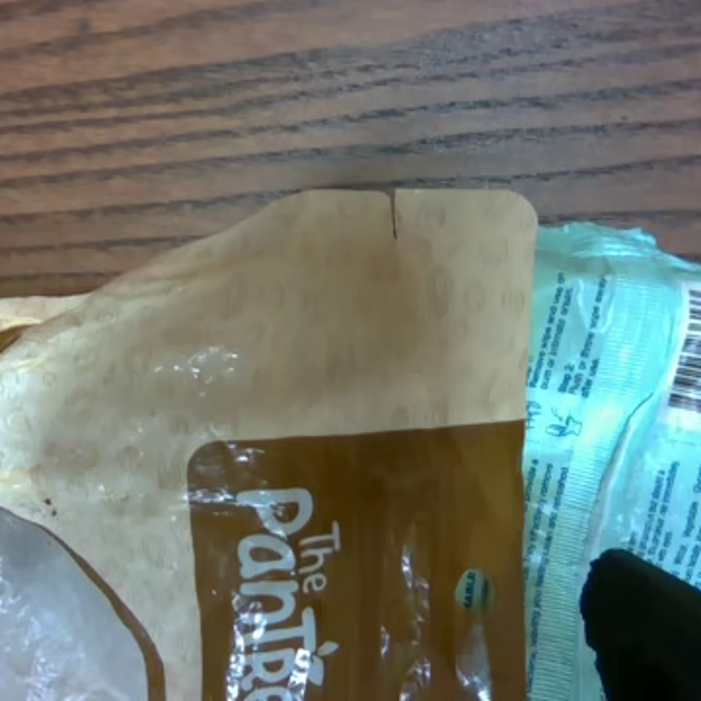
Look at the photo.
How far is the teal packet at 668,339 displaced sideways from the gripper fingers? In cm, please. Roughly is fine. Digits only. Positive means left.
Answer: -7
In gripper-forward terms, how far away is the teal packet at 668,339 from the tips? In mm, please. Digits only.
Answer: 39
